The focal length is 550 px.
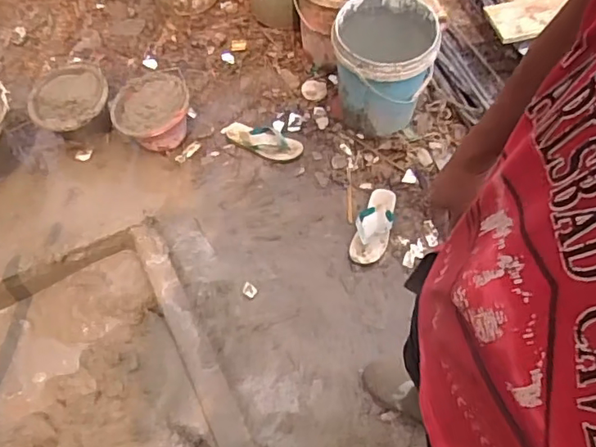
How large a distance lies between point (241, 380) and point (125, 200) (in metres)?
0.661

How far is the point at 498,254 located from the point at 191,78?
5.860 ft

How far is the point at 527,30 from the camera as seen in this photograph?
1.697m

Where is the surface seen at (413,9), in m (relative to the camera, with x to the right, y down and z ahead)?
(0.355, -0.661, 1.712)

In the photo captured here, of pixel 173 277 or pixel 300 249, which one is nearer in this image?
pixel 173 277

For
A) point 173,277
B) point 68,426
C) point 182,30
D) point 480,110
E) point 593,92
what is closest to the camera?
point 593,92

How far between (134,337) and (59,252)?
0.293 metres

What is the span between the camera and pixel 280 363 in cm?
145.3

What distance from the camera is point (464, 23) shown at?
6.962 ft

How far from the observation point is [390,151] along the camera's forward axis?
1.816 m

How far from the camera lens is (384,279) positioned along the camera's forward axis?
1598 mm

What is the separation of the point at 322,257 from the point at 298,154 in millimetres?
370

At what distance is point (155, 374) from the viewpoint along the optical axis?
131.0cm

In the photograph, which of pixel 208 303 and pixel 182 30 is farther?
pixel 182 30

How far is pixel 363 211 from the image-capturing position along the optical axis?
1692mm

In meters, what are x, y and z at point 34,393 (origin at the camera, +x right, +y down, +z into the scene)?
(-0.654, 0.422, 1.378)

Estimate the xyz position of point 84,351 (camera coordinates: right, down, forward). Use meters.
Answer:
(-0.528, 0.317, 1.372)

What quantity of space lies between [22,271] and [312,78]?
1109mm

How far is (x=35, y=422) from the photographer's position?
4.375 ft

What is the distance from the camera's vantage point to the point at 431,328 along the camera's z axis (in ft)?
1.476

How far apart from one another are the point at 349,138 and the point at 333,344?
701mm

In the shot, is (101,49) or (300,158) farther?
(101,49)

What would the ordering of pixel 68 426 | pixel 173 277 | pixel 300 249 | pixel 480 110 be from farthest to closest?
1. pixel 480 110
2. pixel 300 249
3. pixel 173 277
4. pixel 68 426
